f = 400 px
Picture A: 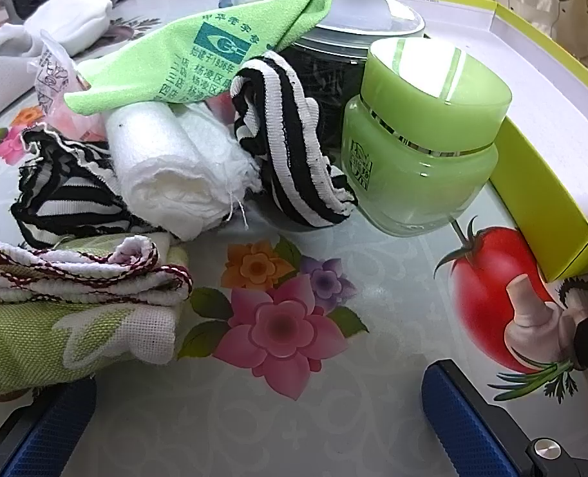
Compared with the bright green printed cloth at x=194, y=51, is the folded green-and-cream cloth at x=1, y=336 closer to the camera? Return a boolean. true
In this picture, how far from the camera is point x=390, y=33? approx. 13 cm
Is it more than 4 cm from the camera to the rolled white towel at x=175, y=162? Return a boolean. true
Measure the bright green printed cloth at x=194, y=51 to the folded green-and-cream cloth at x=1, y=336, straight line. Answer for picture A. approx. 10 cm
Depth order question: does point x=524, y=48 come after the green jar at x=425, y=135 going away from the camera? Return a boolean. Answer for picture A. true
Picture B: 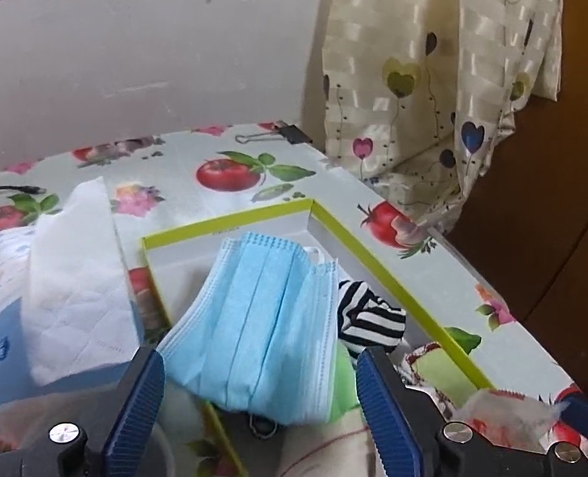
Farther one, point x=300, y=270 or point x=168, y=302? point x=168, y=302
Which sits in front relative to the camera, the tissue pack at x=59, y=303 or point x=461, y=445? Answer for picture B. point x=461, y=445
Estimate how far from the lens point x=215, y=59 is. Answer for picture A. approx. 12 cm
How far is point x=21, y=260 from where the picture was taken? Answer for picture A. approx. 7 cm
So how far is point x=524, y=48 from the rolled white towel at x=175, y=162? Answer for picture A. approx. 34 cm
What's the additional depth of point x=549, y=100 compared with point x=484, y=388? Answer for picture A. approx. 13 cm
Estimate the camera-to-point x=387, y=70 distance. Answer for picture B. approx. 63 cm
